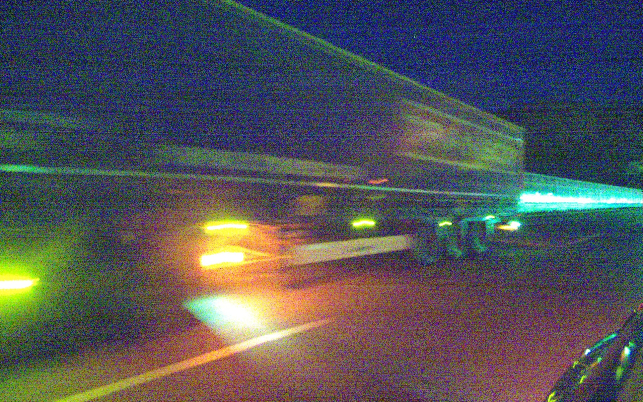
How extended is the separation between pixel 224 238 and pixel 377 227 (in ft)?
11.2

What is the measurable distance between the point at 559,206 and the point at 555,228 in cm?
2463

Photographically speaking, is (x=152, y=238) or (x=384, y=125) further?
(x=384, y=125)

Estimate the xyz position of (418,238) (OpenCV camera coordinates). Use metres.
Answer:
(2.19, 0.86, 7.20)

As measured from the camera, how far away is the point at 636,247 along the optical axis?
10.9 m

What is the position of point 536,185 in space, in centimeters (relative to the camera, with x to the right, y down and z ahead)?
(2323, -124, 3521)

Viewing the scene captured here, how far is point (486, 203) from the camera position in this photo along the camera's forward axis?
9145mm

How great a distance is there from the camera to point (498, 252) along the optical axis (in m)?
9.38

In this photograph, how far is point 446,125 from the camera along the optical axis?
7.82 metres

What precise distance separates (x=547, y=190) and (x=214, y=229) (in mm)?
43761

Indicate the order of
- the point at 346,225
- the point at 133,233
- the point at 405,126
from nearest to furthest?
the point at 133,233 → the point at 346,225 → the point at 405,126

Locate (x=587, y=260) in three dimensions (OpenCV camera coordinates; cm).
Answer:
(678, 152, 835)

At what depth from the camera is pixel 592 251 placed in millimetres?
9904

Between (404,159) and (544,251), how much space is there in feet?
19.9

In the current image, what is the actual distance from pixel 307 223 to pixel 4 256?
3.53 metres

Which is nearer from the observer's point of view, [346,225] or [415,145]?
[346,225]

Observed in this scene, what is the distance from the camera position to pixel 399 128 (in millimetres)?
6600

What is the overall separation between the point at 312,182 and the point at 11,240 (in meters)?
3.94

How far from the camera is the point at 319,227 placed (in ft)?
19.7

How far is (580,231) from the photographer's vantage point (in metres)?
15.8

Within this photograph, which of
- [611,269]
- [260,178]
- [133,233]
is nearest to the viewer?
[133,233]

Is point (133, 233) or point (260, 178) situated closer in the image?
point (133, 233)

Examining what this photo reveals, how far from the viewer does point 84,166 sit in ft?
10.5
